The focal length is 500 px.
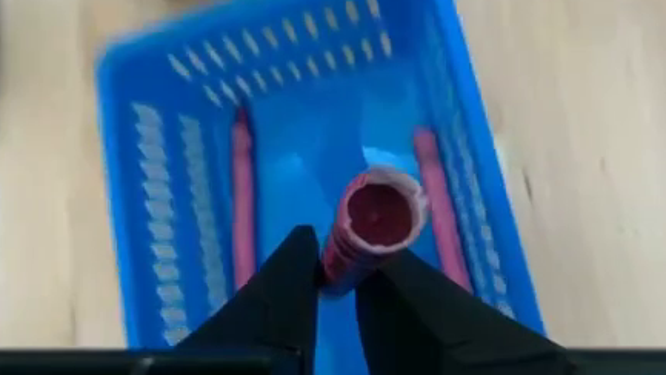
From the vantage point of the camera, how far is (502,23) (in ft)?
0.606

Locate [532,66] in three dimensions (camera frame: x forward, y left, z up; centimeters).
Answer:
(18.1, -7.1, 4.3)

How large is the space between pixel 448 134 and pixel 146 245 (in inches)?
4.03

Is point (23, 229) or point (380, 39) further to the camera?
point (23, 229)

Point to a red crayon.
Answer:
[372,220]

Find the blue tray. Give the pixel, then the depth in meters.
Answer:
(189, 109), 0.189 meters

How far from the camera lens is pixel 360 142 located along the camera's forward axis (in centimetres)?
19.2

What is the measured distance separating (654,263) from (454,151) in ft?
0.244

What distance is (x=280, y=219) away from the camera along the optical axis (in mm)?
197

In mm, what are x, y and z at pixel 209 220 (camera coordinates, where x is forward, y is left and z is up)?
(190, 48, -13)

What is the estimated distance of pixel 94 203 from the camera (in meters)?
0.220

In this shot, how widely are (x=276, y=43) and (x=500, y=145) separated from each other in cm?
8.7

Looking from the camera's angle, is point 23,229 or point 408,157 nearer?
point 408,157

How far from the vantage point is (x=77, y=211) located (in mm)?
222

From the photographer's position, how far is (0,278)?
0.752 feet

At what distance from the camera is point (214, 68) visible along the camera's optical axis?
0.177 meters

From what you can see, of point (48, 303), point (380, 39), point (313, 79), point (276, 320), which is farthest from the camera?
point (48, 303)

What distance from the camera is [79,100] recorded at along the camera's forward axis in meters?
0.227

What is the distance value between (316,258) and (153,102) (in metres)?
0.110
